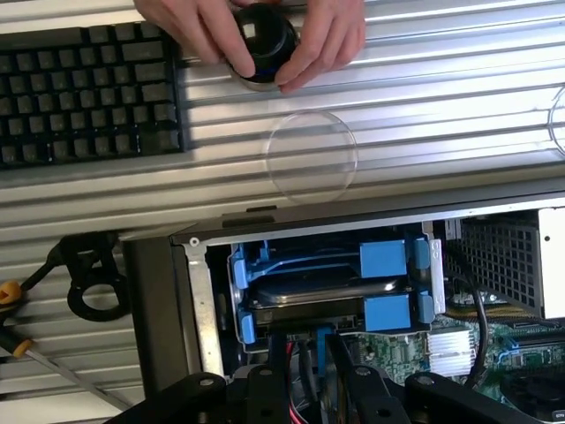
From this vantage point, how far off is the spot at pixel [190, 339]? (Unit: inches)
about 7.4 in
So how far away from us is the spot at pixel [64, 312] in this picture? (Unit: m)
about 0.365 m
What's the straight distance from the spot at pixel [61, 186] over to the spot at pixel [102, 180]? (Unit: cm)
about 4.3 cm
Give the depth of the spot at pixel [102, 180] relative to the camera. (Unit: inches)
about 13.9 in
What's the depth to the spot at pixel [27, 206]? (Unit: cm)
about 35.4 cm
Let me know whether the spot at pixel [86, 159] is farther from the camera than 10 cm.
yes
